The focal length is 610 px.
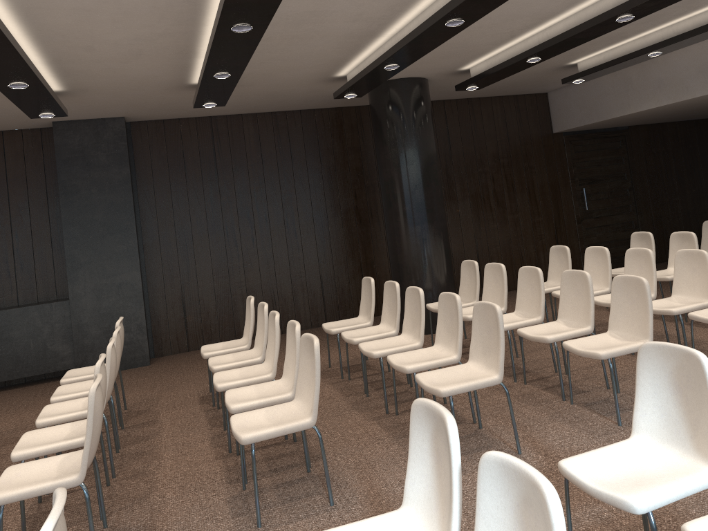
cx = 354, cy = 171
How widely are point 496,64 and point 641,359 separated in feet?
15.3

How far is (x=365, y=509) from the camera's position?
3.31m

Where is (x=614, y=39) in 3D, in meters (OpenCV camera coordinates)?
(2.94, -1.50, 6.83)

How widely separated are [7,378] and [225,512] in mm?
4969

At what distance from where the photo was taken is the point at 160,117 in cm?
810

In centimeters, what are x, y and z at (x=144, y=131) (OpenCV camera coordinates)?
(-283, -54, 819)

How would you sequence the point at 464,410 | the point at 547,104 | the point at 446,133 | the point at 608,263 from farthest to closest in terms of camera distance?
the point at 547,104 > the point at 446,133 > the point at 608,263 > the point at 464,410

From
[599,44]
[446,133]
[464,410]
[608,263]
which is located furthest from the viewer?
[446,133]

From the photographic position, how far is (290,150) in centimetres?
879

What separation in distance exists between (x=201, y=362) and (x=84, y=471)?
4418mm

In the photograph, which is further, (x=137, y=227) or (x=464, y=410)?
(x=137, y=227)

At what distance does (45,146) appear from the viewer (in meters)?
7.80

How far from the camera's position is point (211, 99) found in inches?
245

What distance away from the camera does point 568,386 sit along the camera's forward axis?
16.0 ft

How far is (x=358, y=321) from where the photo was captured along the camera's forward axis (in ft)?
20.7

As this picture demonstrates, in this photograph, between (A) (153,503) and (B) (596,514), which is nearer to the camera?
(B) (596,514)

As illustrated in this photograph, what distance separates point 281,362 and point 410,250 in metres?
2.00

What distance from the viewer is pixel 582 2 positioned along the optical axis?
17.2 ft

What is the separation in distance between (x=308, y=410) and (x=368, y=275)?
17.7ft

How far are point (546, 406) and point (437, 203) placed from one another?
3354 millimetres

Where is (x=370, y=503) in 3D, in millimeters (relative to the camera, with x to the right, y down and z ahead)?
(90, 1841, 3362)

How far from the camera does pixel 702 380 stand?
2405 millimetres
